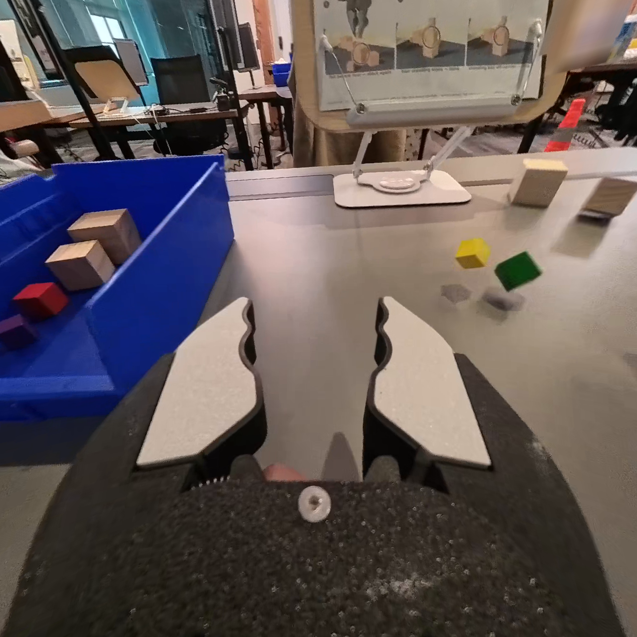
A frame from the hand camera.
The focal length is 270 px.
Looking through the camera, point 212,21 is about 1.46m away.
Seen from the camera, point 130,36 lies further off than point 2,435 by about 4.48m.
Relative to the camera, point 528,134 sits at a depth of 2.26m.
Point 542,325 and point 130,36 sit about 7.48m from each other.
